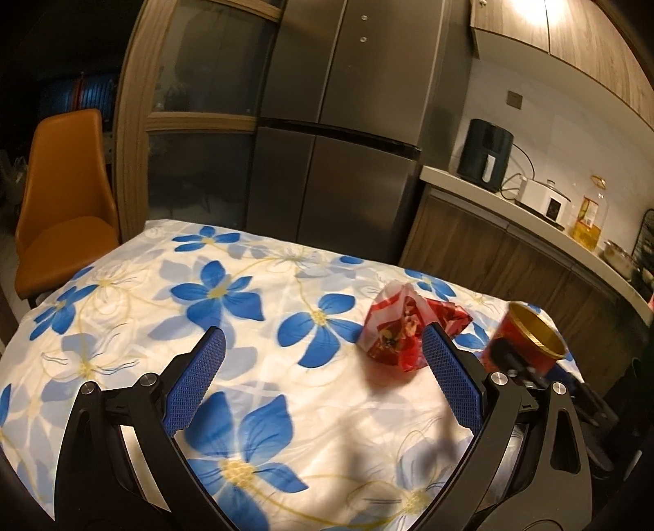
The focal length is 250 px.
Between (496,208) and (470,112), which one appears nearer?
(496,208)

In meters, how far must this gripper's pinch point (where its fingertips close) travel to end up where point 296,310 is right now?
0.122

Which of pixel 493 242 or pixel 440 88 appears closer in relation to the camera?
pixel 440 88

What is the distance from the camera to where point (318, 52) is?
0.674m

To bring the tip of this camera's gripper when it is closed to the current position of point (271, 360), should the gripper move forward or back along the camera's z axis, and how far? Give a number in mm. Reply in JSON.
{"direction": "forward", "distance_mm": 55}

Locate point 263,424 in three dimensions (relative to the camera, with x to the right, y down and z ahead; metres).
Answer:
(-0.040, 0.109, 0.136)

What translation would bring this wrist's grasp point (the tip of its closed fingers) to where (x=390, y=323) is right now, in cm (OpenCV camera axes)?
(4.9, 1.2, 4.6)

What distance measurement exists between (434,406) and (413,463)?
0.059m

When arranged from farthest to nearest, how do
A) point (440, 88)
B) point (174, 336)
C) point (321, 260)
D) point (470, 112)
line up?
point (470, 112)
point (440, 88)
point (321, 260)
point (174, 336)

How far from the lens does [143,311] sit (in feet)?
0.604

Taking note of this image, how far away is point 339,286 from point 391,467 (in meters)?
0.215

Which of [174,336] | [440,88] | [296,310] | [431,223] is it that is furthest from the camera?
[431,223]

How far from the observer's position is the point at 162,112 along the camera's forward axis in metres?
0.643

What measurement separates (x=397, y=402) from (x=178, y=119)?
40.73 inches

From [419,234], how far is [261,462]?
0.840m

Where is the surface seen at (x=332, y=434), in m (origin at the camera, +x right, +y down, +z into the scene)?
(0.005, 0.119, 0.140)

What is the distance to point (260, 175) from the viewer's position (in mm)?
1027

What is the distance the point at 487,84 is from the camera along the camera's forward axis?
2.794 ft

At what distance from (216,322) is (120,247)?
0.237 m

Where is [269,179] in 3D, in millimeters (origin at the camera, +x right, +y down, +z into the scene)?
(-232, -343, 996)

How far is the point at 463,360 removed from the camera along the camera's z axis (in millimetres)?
78

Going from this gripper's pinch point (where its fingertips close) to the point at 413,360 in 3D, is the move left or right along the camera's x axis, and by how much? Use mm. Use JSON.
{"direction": "right", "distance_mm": 62}

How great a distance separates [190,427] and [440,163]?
1148 mm

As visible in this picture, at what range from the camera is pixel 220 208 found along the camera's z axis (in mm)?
1117

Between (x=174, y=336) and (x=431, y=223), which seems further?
(x=431, y=223)

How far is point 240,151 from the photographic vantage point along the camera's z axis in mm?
1041

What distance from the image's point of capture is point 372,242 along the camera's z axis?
80.9 centimetres
